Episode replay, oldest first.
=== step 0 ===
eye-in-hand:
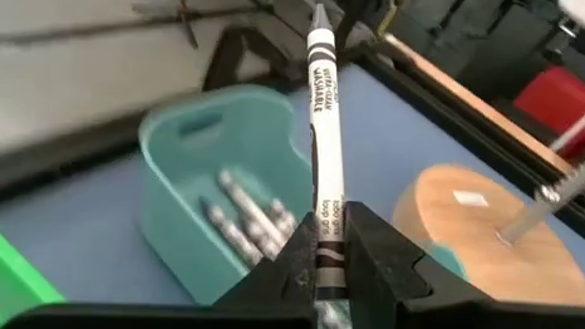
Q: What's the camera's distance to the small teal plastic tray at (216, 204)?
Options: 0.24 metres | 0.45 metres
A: 0.24 metres
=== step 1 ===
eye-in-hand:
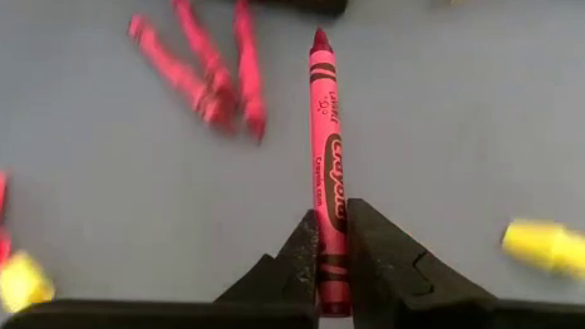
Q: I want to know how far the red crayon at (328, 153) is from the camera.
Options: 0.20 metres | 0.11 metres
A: 0.11 metres
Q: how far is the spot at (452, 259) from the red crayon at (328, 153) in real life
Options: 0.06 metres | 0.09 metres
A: 0.06 metres
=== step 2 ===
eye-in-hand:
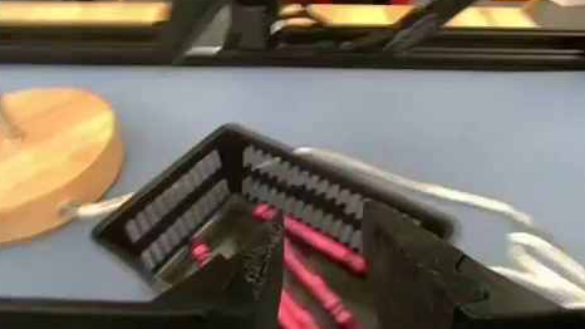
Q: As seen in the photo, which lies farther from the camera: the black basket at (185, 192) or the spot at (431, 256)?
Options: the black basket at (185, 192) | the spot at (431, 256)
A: the black basket at (185, 192)
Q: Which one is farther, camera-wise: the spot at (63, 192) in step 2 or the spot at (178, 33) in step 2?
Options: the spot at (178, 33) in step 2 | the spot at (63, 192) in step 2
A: the spot at (63, 192) in step 2
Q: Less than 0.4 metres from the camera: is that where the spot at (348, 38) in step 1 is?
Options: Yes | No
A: Yes
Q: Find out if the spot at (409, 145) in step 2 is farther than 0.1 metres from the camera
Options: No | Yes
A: Yes
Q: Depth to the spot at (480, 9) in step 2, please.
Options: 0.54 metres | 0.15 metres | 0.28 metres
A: 0.54 metres
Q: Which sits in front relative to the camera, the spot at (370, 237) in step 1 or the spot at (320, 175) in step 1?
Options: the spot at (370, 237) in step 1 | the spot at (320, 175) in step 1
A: the spot at (370, 237) in step 1
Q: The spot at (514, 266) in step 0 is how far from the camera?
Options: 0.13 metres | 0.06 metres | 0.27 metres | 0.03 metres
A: 0.27 metres
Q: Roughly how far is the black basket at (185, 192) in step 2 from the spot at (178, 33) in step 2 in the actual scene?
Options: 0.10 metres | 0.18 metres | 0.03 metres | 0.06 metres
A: 0.18 metres
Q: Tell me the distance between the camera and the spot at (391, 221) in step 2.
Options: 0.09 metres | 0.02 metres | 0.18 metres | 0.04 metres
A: 0.09 metres
